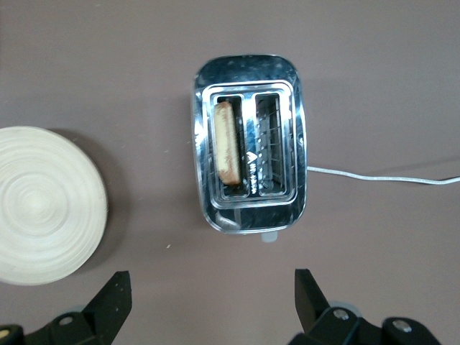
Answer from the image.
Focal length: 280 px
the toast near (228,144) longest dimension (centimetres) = 11.2
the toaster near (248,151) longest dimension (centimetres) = 24.2
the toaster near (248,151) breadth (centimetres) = 15.5
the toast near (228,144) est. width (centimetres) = 3.1
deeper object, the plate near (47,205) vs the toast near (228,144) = plate
